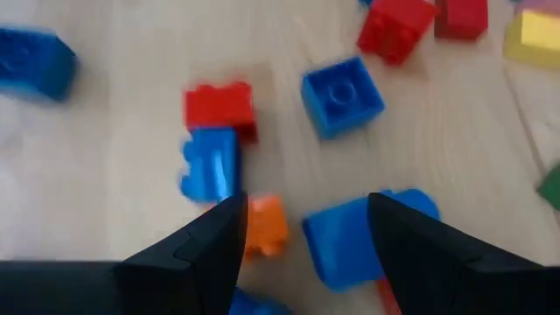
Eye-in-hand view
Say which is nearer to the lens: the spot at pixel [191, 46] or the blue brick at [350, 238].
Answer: The blue brick at [350, 238], I think.
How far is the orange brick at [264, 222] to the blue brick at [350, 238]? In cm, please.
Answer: Close to 3.6 centimetres.
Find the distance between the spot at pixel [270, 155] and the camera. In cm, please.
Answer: The depth is 15.5 centimetres.
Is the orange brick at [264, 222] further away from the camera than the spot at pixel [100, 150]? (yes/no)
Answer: No
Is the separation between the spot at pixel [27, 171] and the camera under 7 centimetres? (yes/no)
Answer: No
